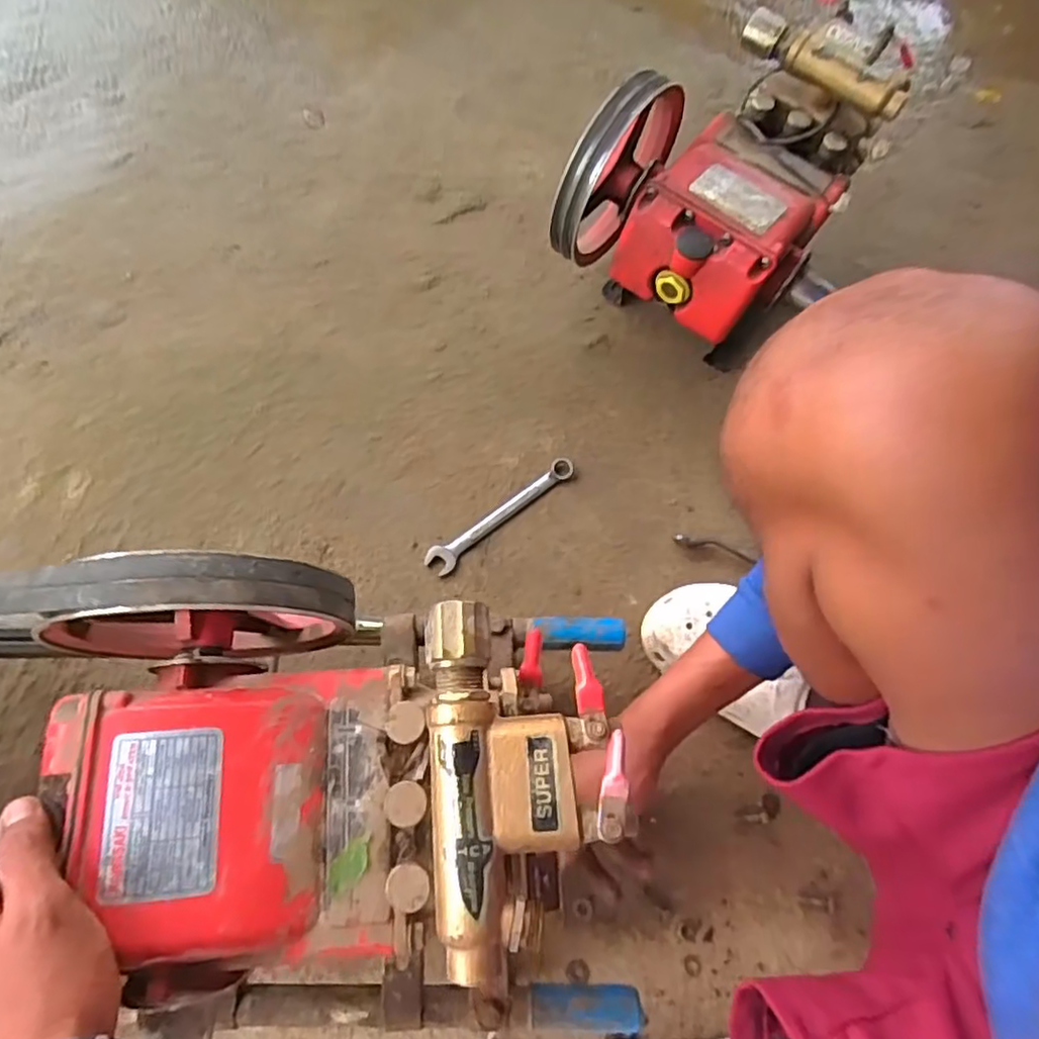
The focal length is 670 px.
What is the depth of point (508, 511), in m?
0.660
